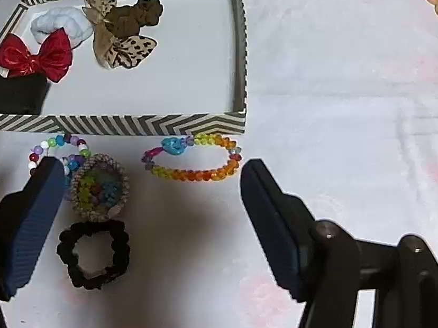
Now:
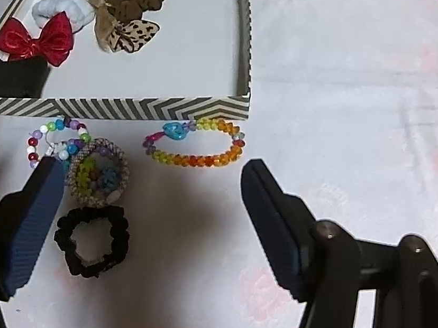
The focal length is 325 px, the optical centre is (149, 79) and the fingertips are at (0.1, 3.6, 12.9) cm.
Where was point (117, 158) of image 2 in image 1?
[118, 174]
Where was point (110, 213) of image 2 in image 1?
[111, 226]
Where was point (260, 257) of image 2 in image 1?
[259, 262]
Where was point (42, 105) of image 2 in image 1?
[42, 122]
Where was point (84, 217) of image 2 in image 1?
[86, 230]
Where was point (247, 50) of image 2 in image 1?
[243, 66]
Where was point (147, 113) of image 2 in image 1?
[145, 129]
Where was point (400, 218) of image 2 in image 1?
[397, 226]
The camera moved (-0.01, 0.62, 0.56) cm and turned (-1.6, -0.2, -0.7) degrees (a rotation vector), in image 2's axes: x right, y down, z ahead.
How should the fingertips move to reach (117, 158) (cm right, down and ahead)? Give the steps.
Match in image 1: (118, 174)
Lens distortion: small
With the camera's turn undone = (118, 174) rotated by (1.6, 0.2, 0.7) degrees = (118, 164)
Shift in y = 164 - 158 = 6 px, too small to triangulate
Depth ≈ 26.6 cm
Right of the camera ≈ -2.7 cm
Down from the camera ≈ 6.7 cm
Offset = (right, down, depth) - fingertips = (-2.7, 6.7, 26.6) - (0.1, 3.6, 12.9) = (-2.8, 3.1, 13.7) cm
Between the fingers? no
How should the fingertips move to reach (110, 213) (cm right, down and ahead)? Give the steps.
Match in image 1: (111, 226)
Lens distortion: too large to triangulate
Depth ≈ 23.5 cm
Right of the camera ≈ -3.1 cm
Down from the camera ≈ 10.4 cm
Offset = (right, down, depth) - fingertips = (-3.1, 10.4, 23.5) - (0.1, 3.6, 12.9) = (-3.2, 6.8, 10.6) cm
Between the fingers? no
